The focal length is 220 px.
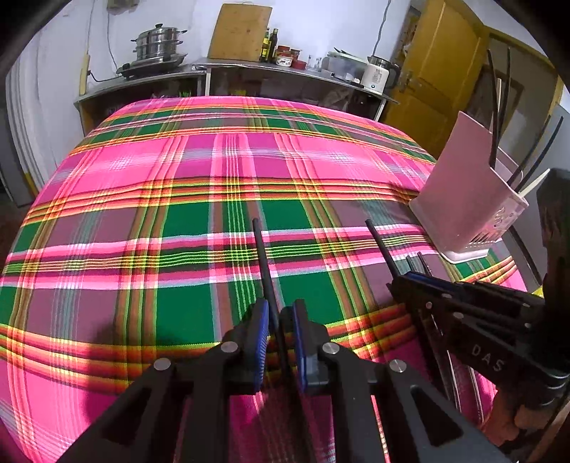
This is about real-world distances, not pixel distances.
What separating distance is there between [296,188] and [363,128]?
1.107ft

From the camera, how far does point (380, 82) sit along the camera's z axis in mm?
886

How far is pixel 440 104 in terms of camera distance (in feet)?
3.54

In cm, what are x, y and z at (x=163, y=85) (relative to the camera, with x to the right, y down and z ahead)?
(-60.8, -83.8, 75.7)

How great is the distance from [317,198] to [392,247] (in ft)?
0.28

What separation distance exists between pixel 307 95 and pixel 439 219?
56.72 inches

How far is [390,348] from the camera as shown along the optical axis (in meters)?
0.12

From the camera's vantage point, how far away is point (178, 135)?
23.5cm

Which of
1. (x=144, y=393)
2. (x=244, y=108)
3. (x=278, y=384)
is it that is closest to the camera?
(x=144, y=393)

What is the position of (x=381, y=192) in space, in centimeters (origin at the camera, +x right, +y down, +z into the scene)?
(11.6, -6.6, 23.2)

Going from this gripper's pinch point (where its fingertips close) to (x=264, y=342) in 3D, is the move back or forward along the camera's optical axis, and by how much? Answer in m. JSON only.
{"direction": "back", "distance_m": 0.039}

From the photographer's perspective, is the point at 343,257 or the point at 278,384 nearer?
the point at 278,384

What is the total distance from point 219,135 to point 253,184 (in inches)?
4.43

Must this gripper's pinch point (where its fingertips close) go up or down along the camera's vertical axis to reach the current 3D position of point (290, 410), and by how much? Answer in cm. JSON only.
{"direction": "down", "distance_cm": 5.1}

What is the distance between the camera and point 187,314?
0.378 ft

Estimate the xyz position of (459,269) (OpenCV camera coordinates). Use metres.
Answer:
(0.199, 0.023, 0.186)

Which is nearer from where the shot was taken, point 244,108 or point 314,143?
point 314,143

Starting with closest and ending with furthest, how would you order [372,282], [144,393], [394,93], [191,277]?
[144,393]
[191,277]
[372,282]
[394,93]

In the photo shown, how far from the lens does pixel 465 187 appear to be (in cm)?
15.7

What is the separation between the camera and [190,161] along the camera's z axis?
0.20 meters

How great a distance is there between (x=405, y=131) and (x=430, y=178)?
153.7 cm

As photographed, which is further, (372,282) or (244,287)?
(372,282)

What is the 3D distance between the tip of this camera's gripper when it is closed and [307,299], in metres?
0.02

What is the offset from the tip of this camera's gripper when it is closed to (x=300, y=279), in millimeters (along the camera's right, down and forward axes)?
(12, -15, 15)

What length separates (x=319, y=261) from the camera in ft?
0.52

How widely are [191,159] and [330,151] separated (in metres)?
0.18

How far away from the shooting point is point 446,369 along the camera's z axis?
116mm
